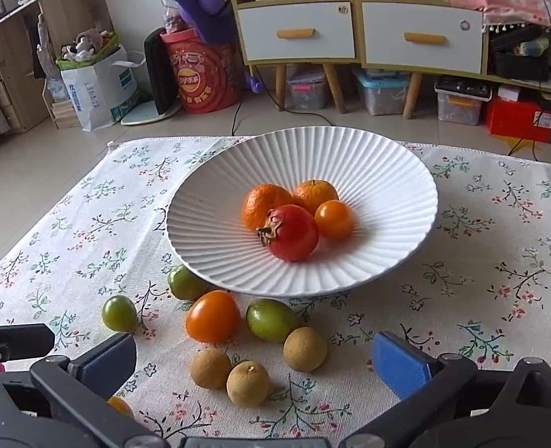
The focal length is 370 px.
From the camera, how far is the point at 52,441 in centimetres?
4.5

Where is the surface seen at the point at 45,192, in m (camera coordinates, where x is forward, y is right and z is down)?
(1.170, -0.827, -0.125)

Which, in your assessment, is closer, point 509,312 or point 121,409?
point 121,409

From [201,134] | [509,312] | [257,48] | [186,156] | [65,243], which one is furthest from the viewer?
[201,134]

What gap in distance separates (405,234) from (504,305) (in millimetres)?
91

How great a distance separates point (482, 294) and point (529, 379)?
0.606 feet

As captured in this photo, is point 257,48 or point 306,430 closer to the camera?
point 306,430

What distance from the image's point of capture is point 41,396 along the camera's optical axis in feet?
0.214

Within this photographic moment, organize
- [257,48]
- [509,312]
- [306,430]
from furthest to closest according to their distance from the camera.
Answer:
[257,48]
[509,312]
[306,430]

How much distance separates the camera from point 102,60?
1.323 m

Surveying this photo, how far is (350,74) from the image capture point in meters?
1.174

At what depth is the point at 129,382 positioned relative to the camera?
0.723ft

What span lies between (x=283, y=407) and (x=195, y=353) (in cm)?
7.2

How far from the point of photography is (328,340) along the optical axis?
22.6cm

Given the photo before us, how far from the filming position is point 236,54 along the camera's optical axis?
135.4 cm

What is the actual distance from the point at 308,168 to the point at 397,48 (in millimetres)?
857

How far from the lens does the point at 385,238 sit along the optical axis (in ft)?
0.820

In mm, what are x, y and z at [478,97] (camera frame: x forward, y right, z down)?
(961, 611, -385)

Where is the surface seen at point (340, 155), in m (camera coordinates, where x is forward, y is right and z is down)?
(0.341, 0.061, -0.064)

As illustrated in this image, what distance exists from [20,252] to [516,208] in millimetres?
519

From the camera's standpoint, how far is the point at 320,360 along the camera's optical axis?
8.04 inches

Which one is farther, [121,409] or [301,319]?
[301,319]

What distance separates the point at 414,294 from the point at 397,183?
9.4cm
